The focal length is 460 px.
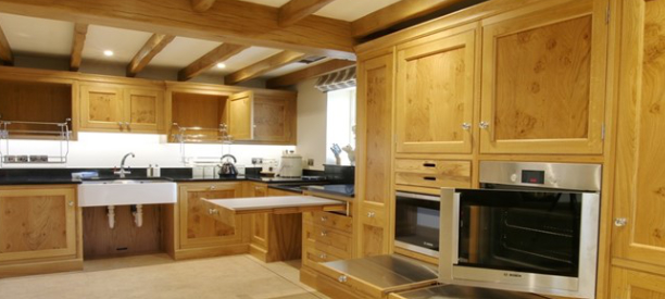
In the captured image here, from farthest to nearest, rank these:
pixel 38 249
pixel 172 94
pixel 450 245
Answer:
pixel 172 94 > pixel 38 249 > pixel 450 245

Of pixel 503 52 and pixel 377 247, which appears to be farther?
pixel 377 247

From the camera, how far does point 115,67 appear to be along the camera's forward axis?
5.35m

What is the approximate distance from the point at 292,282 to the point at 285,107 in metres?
2.43

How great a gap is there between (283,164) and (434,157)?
304 cm

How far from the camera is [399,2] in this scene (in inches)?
115

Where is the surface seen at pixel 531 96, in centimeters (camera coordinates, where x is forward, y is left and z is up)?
(208, -93, 25)

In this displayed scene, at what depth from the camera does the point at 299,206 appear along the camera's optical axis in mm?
3236

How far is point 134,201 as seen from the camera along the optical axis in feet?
15.3

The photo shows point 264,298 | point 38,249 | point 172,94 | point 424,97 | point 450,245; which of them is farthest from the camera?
point 172,94

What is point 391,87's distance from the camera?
298 centimetres

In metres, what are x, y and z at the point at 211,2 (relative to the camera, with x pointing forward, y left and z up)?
(2.75, 0.68, 0.84)

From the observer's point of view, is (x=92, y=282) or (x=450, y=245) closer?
(x=450, y=245)

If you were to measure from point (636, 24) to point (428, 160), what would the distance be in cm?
126

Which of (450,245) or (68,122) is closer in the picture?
(450,245)

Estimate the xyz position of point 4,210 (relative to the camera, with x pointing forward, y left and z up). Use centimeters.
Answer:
(429, 285, -54)

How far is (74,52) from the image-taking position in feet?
14.2

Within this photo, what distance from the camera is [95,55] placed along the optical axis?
16.2 ft

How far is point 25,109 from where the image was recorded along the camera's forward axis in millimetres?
5057

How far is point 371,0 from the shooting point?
294cm

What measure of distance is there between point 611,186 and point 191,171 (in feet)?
15.7

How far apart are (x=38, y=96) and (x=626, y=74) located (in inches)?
212

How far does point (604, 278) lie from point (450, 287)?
2.28ft
